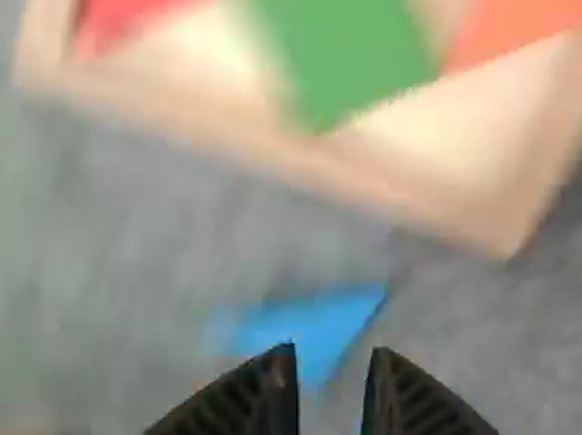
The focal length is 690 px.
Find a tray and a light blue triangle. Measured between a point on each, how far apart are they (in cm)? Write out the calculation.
Tray: at (463, 159), depth ≈ 16.0 cm
Light blue triangle: at (309, 324), depth ≈ 17.6 cm
Gap across the image ≈ 5.4 cm
Depth gap = 17.6 − 16.0 = 1.6 cm
Total distance = √(gap across the image² + depth gap²) = √(5.4² + 1.6²) = 5.6 cm
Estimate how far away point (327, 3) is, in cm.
14.1
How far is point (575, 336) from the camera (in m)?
0.185
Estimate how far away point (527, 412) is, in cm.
19.6
